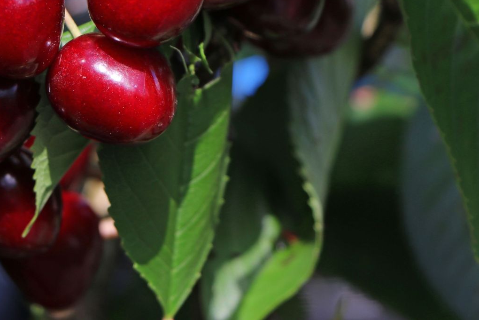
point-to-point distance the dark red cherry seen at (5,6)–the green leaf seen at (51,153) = 3.4 cm
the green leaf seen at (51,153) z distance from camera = 20.4 cm
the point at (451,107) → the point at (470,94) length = 0.5 cm
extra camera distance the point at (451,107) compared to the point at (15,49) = 5.0 cm
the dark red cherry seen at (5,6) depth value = 18.5 cm
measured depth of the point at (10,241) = 21.4 cm
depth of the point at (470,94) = 23.5 cm
